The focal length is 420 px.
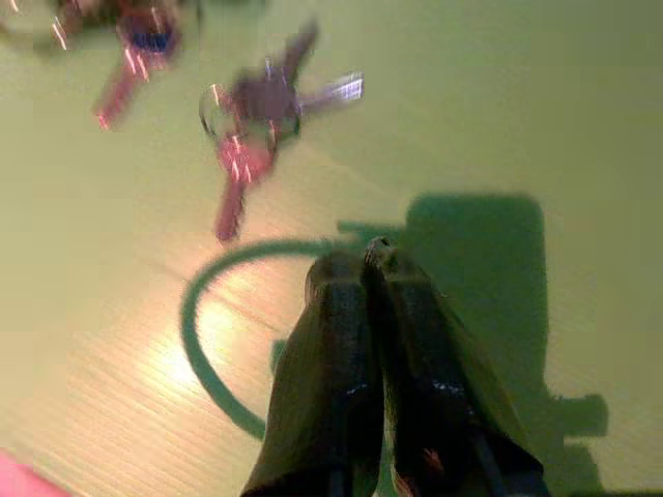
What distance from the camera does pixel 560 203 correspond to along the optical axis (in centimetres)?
13.8

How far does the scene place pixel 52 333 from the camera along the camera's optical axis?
0.452 ft

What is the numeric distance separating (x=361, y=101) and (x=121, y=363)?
119 millimetres

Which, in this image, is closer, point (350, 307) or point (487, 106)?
point (350, 307)

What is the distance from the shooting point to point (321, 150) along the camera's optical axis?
14.3 centimetres

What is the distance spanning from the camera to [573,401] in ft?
0.414

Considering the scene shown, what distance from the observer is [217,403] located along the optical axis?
133 mm

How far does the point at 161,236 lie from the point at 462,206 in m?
0.101

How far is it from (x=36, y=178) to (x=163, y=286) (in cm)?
6.0

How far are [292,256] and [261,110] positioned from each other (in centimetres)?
5.2

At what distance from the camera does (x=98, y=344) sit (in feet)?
0.449

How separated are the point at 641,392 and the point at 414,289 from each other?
3.98 inches

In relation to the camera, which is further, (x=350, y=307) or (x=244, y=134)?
(x=244, y=134)

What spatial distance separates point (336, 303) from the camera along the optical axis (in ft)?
0.233

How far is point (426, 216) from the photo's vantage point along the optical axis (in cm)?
14.0

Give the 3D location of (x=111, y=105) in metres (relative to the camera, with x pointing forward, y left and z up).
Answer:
(0.149, 0.079, 0.050)

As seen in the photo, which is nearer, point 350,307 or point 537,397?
point 350,307

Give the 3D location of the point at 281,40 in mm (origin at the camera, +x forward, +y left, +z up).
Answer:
(148, 18, 72)

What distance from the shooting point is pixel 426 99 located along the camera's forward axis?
5.76 inches

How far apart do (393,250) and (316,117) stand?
0.229ft

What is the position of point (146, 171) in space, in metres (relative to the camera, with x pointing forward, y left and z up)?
(0.144, 0.064, 0.025)
